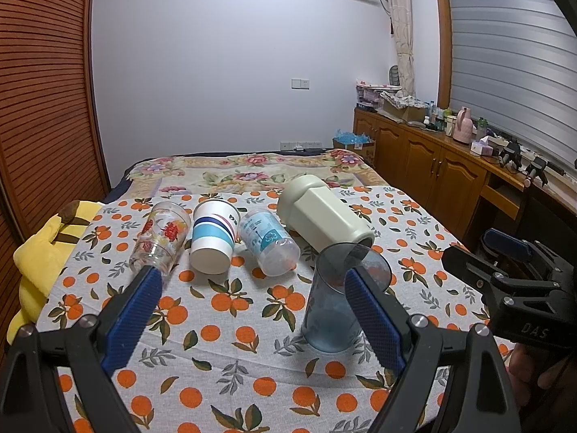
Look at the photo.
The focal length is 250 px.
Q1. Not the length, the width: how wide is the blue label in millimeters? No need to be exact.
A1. roughly 52 mm

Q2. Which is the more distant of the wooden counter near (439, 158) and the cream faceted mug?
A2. The wooden counter lies farther out.

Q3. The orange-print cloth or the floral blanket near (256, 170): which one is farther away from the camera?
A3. I think the floral blanket.

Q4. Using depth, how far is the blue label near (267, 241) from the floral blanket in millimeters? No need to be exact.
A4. Straight line: 1047 mm.

